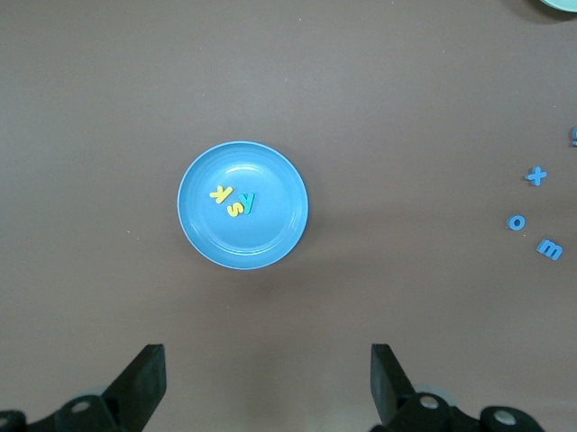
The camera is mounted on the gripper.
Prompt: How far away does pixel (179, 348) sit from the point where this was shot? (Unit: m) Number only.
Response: 0.601

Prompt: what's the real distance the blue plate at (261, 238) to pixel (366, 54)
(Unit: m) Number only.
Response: 0.321

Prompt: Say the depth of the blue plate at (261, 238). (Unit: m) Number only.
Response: 0.556

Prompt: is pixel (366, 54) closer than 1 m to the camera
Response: yep

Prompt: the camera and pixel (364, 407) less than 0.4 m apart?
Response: nope

